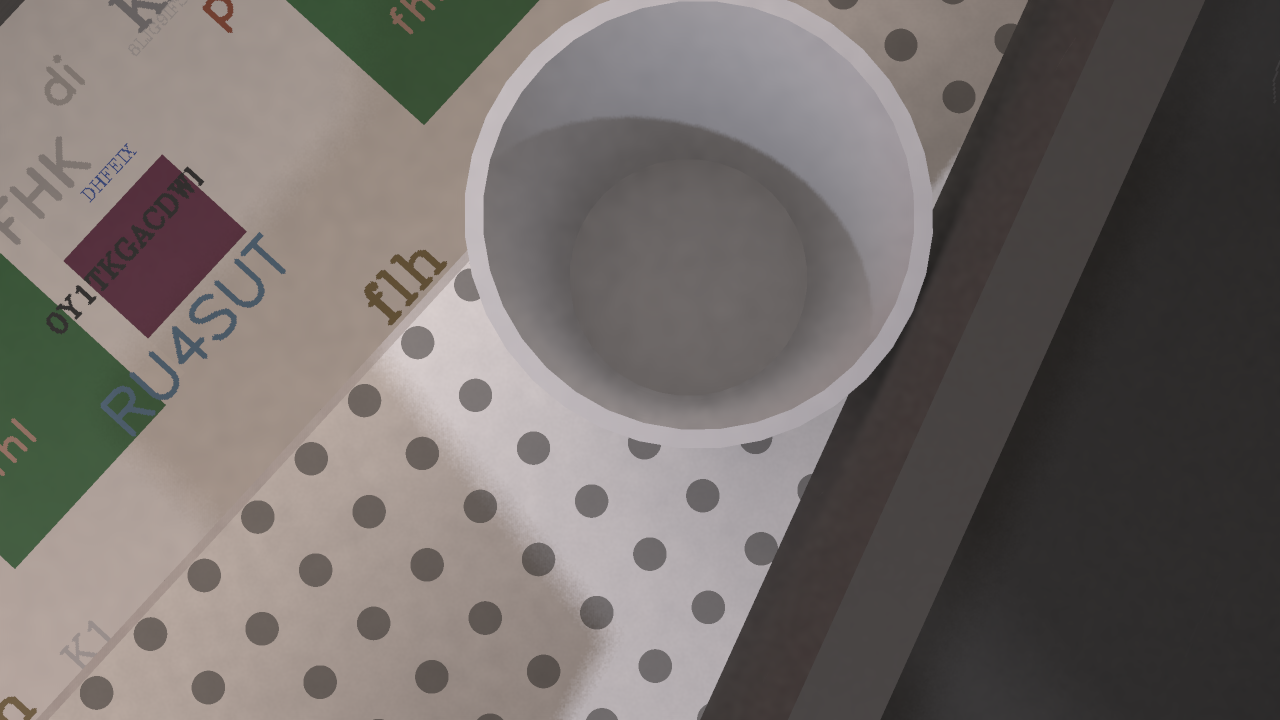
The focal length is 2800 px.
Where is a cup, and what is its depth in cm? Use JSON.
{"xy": [698, 218], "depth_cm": 54.9}
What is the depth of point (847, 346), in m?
0.469
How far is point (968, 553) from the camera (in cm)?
54.5
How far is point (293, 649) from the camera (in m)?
0.547
